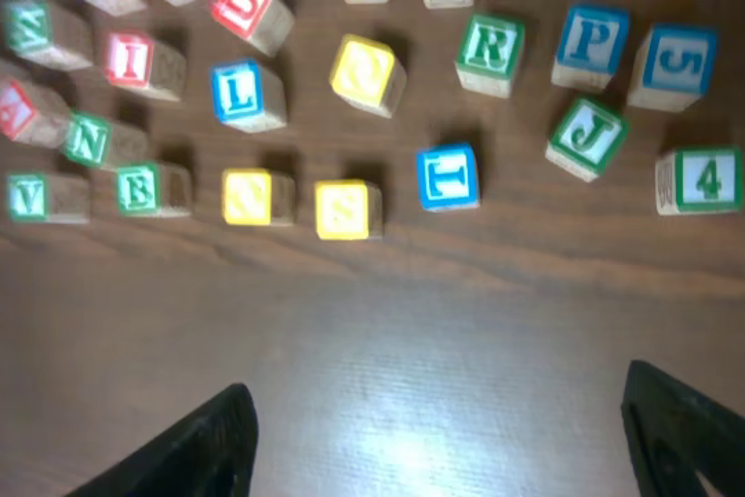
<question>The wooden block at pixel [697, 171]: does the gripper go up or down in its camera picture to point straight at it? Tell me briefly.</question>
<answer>Up in the wrist-cam view.</answer>
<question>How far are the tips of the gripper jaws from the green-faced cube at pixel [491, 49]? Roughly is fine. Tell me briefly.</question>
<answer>Around 8 inches, I'd say.</answer>
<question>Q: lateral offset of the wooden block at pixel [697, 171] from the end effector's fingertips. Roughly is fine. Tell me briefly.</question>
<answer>Roughly 5 inches right.</answer>
